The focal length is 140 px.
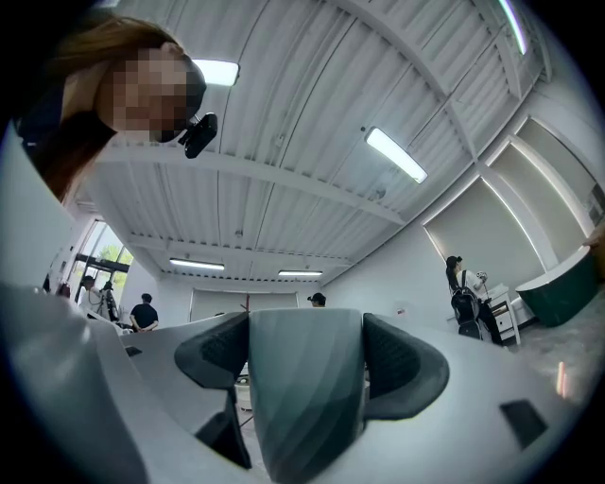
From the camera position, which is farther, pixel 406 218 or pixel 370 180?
pixel 406 218

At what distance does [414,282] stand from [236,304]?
6177 millimetres

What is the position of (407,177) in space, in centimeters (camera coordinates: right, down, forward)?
(216.5, -136.1, 241.8)

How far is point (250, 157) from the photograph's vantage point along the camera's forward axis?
183.9 cm

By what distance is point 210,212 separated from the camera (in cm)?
252.7

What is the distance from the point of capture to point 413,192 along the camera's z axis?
278.4 cm

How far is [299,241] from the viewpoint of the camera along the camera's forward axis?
12.465 feet

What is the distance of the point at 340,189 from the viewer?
2506 millimetres

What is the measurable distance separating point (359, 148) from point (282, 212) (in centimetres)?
182.0

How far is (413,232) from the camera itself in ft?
10.914

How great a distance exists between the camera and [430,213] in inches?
114.92

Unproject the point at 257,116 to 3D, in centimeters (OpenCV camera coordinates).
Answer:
(-57.8, -158.4, 139.8)

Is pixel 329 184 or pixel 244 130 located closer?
pixel 244 130

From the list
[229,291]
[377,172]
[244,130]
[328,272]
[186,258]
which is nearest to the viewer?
[244,130]

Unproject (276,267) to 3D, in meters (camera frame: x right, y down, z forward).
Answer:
(-0.972, 0.911, 5.008)

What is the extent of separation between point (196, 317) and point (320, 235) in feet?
17.797

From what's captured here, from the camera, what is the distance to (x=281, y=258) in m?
4.120

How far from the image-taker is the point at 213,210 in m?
2.496

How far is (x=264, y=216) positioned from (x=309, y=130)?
1784 millimetres

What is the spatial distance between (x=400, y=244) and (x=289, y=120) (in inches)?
158.35

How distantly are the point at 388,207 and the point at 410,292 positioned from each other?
7.670ft

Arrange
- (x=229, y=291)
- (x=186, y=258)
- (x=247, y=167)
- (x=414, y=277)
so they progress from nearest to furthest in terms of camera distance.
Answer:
(x=247, y=167) < (x=414, y=277) < (x=186, y=258) < (x=229, y=291)
